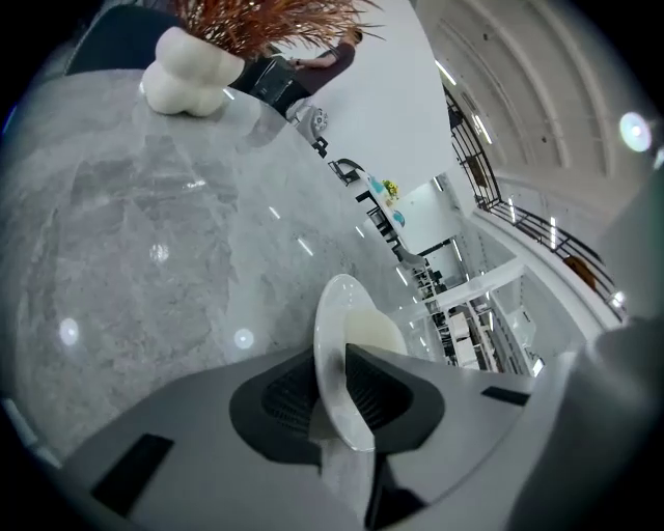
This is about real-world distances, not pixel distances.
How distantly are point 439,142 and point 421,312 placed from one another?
10.005 feet

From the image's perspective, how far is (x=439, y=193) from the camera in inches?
168.67

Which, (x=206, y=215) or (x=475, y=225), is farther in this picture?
(x=475, y=225)

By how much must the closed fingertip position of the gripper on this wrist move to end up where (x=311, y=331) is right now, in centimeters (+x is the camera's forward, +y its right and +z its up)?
(0.7, -2.6, 0.4)

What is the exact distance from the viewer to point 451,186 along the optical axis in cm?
330.6

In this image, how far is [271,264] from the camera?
0.380 feet

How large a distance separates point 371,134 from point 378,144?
0.20m

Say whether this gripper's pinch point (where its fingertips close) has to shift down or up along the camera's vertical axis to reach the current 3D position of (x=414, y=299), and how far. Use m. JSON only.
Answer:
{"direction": "down", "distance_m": 0.046}

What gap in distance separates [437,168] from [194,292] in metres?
3.27

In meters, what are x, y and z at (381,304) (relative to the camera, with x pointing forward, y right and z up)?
(0.237, 0.074, -0.058)

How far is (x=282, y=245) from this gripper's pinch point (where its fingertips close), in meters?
0.09

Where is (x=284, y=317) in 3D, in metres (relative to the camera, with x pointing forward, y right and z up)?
(0.104, -0.035, -0.035)

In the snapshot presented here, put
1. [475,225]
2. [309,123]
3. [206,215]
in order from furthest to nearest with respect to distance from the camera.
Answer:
[475,225]
[309,123]
[206,215]

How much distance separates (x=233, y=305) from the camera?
8.1 cm

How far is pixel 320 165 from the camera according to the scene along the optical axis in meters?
0.34

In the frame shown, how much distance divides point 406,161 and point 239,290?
10.112 ft

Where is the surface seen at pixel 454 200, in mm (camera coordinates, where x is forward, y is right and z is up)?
(3662, 3470, 1936)

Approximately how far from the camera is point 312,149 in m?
0.36

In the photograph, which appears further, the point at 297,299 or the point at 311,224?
the point at 311,224

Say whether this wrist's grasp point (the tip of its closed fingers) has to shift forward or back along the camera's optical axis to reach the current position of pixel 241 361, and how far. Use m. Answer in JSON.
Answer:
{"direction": "back", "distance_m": 0.040}

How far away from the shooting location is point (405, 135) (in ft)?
6.54

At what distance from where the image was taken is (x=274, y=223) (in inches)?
5.40

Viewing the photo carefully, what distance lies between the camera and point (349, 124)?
2.07 meters

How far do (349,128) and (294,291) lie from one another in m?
3.09

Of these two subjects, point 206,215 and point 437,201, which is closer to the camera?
point 206,215

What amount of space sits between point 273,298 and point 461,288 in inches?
124.72

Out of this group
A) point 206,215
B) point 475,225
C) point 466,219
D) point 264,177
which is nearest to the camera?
point 206,215
